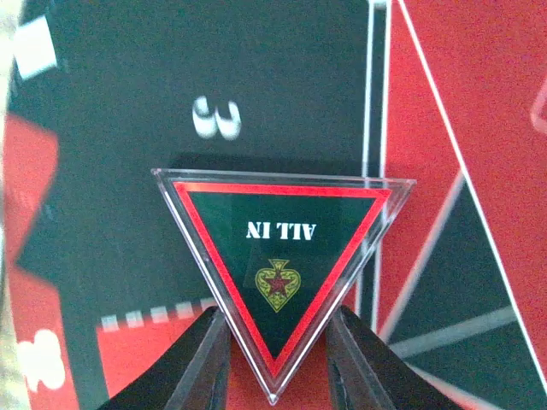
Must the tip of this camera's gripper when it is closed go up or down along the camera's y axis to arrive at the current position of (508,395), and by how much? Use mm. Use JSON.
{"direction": "down", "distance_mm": 19}

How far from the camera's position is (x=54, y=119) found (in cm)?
9.9

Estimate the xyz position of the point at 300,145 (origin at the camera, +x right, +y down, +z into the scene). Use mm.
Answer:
(8, -17, 96)

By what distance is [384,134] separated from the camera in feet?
0.311

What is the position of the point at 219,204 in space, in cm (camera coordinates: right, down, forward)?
(-1.4, 0.0, 8.7)

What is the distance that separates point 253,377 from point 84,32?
0.371 feet

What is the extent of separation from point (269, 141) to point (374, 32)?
0.043 meters

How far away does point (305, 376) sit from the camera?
0.314ft

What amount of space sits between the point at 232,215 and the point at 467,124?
0.071 meters

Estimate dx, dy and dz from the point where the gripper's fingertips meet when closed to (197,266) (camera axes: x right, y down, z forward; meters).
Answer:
(-0.023, -0.017, 0.002)

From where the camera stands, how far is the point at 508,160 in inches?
3.67

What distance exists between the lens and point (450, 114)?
94mm

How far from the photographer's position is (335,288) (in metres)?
0.087

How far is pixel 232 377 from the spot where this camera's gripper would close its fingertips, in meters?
0.020

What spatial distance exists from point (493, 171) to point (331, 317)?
6.2 centimetres

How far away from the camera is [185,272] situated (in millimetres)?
97

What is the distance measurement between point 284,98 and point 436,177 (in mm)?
49

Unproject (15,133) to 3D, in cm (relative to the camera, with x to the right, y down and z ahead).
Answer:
(-7.7, -2.2, 10.0)

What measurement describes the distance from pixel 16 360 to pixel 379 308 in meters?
0.109

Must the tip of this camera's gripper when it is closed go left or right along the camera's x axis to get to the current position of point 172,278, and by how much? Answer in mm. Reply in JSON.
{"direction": "left", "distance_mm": 31}

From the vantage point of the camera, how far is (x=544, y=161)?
0.304 feet

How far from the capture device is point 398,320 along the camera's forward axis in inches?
3.72
